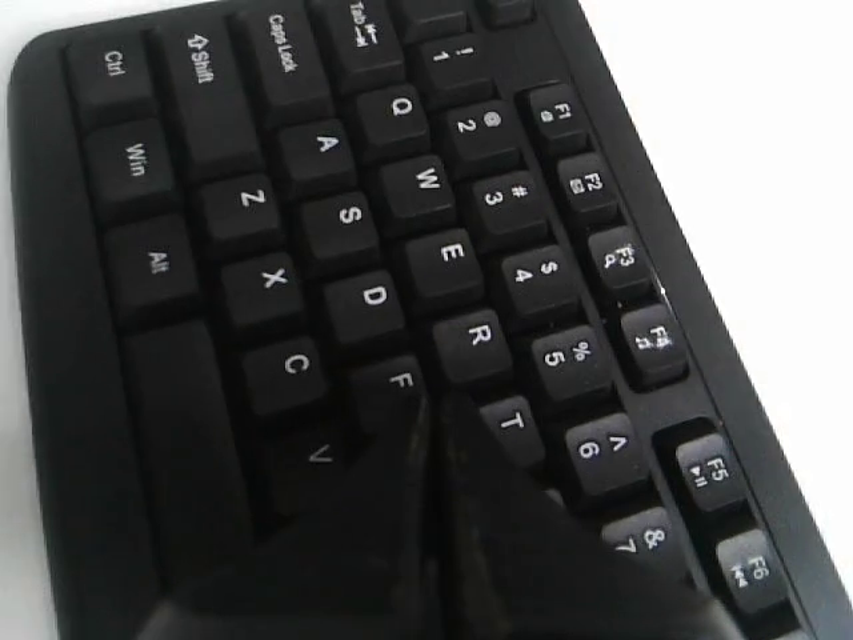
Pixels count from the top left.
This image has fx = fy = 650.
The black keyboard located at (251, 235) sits 137 mm from the camera.
